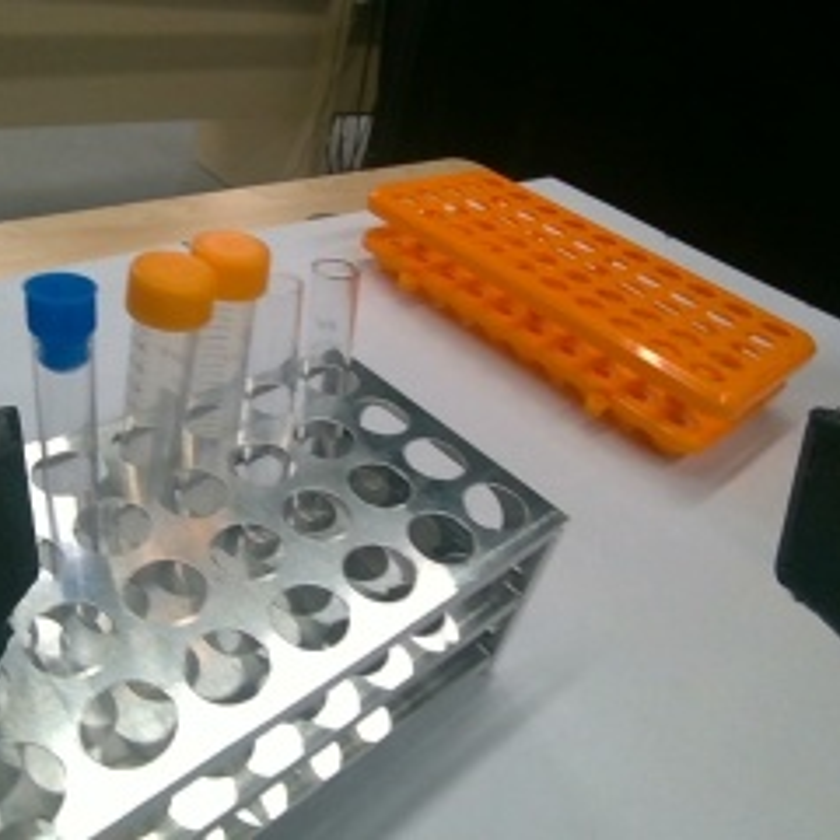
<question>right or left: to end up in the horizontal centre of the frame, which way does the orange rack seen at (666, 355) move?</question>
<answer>left</answer>
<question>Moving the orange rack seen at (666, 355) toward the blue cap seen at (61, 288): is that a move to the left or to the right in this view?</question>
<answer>left</answer>
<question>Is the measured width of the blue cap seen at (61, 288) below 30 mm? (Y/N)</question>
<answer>Y</answer>
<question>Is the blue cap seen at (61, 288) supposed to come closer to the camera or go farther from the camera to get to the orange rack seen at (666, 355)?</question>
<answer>farther</answer>
